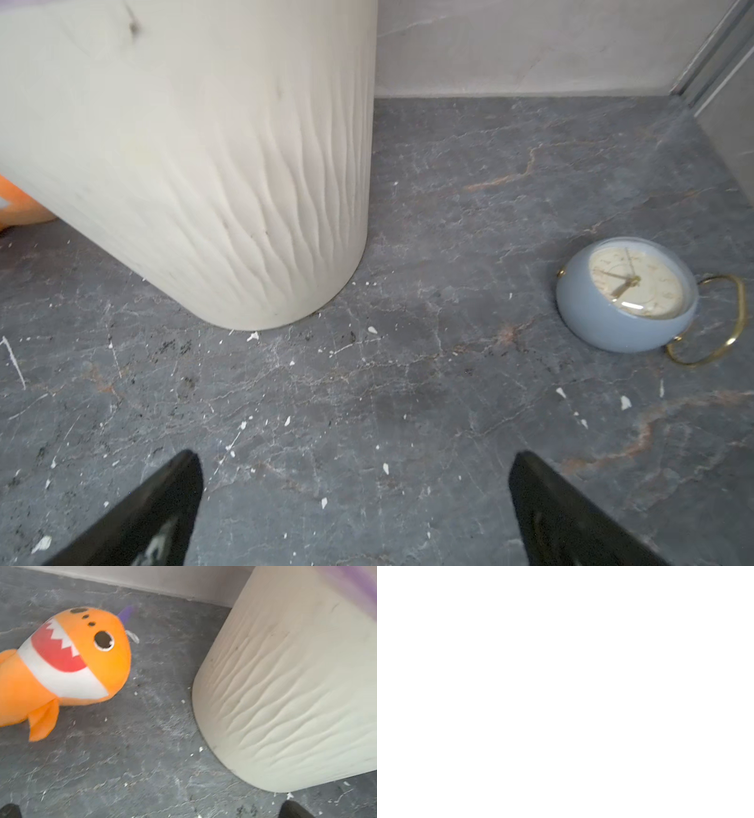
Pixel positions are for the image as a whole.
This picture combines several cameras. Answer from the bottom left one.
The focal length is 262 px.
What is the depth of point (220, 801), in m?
0.322
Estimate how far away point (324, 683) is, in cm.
19.9
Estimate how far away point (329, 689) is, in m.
0.199
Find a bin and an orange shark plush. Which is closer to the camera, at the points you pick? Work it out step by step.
Bin: pixel (304, 693), depth ~ 21.6 cm
Orange shark plush: pixel (20, 689), depth ~ 26.5 cm
Comparison: 21.6 < 26.5
Closer: bin
